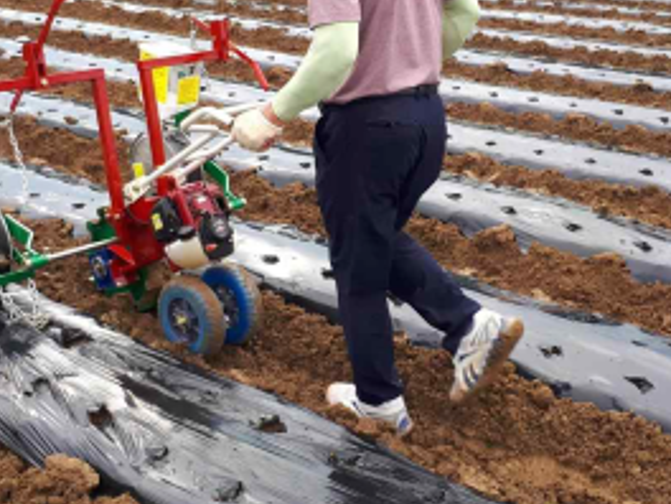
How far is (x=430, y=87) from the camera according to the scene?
228cm

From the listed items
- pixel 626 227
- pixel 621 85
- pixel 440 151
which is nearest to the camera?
pixel 440 151

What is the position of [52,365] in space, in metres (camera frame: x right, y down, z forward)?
(-0.79, 0.31, 2.83)

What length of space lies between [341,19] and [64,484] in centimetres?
125

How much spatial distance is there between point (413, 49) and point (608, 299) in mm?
1448

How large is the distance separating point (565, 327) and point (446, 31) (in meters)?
1.04

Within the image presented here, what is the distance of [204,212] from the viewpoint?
2.80 m

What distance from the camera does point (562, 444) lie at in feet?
8.54

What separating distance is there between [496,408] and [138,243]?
1154 mm

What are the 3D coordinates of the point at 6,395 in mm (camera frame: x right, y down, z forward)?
(-867, 375, 2688)

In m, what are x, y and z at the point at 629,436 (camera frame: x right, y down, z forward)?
(0.74, 0.46, 2.59)

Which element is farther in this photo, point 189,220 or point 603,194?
point 603,194

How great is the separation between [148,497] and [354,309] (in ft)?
2.10

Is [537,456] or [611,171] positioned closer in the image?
[537,456]

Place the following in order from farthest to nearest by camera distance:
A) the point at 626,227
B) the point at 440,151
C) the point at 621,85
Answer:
1. the point at 621,85
2. the point at 626,227
3. the point at 440,151

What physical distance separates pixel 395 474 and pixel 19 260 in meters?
1.38

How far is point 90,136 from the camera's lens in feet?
16.1

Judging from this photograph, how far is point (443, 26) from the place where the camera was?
8.21 ft

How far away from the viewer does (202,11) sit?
26.2 ft

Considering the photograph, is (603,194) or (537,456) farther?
(603,194)

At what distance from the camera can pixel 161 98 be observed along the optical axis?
3.10 metres

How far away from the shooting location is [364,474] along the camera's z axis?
7.91 feet

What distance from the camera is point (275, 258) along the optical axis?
3.52 metres
